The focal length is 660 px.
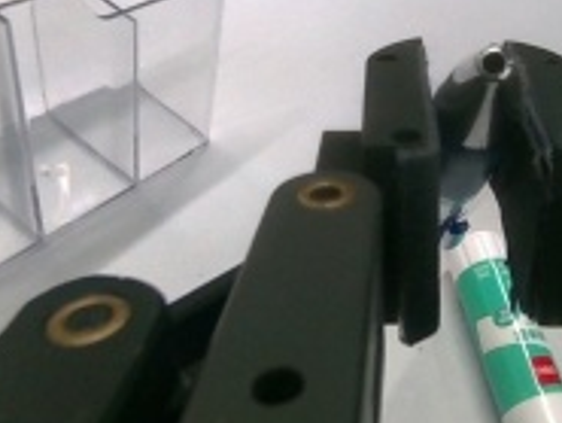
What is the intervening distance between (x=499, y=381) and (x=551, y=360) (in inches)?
0.76

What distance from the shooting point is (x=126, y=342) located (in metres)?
0.063

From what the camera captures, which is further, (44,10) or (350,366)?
(44,10)

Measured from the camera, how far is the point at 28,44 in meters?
0.196

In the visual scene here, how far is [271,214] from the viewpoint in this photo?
2.94 inches

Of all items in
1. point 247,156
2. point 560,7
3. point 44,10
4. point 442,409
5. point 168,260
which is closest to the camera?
point 44,10

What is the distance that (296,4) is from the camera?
15.63 inches

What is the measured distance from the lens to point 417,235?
8.3 centimetres

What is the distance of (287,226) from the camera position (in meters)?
0.072

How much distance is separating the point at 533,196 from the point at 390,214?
19 millimetres

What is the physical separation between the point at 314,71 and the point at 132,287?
0.975 ft

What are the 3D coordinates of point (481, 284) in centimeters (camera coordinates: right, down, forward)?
(7.6, 2.8, 24.1)

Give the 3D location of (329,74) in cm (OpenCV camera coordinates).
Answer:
(2.7, -7.4, 35.4)

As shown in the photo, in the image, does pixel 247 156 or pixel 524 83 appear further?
pixel 247 156

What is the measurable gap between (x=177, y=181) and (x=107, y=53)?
77 millimetres

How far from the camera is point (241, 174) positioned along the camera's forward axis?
295mm

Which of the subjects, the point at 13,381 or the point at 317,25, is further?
the point at 317,25

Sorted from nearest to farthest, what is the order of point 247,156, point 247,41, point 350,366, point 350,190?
point 350,366 → point 350,190 → point 247,156 → point 247,41

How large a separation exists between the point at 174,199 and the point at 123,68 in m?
0.066

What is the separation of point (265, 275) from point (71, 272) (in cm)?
20.0

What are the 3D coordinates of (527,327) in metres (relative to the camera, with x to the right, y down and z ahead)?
(0.087, 0.041, 0.225)

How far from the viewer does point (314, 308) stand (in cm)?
6.1

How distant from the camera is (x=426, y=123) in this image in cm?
8.4
